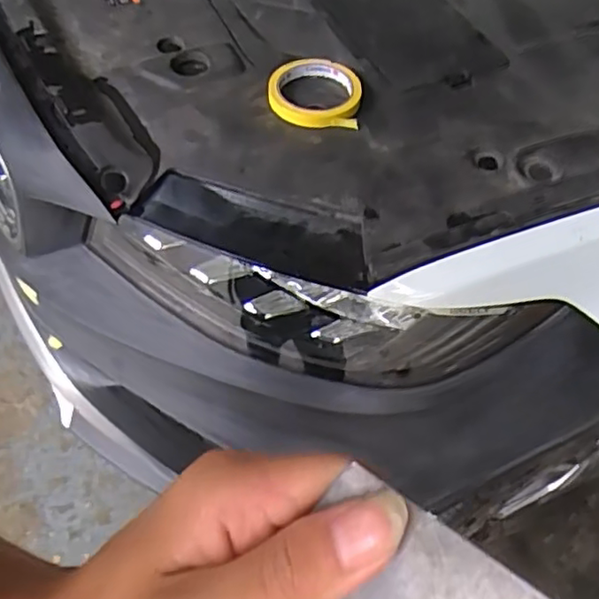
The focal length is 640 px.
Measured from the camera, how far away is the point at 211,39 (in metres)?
0.737

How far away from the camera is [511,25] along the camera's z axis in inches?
30.17

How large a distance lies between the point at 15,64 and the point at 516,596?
29.56 inches

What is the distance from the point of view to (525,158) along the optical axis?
626mm

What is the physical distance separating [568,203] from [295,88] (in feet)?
1.032

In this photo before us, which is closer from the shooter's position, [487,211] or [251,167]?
[487,211]

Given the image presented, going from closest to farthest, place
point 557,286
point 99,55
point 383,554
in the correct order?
point 383,554 → point 557,286 → point 99,55

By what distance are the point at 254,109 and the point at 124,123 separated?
13.9cm

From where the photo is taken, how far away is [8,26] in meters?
0.734

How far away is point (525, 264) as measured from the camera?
1.772 ft

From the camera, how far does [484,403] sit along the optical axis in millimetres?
655

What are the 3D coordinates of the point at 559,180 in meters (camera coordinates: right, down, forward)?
(0.247, -0.113, 0.599)

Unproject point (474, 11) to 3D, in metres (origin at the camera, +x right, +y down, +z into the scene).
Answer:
(0.220, -0.361, 0.784)

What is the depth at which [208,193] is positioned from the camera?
0.640m

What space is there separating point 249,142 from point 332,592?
0.551 metres

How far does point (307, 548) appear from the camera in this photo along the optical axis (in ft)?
0.531

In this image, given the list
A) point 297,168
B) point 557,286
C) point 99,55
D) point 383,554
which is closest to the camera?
point 383,554

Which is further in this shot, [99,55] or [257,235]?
[99,55]

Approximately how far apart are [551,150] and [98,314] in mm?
528

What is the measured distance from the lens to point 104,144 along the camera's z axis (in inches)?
25.67

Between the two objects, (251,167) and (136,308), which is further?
(136,308)

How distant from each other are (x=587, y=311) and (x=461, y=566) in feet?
1.601

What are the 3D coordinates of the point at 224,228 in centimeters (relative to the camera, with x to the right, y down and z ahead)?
(-7.4, -7.0, 62.6)
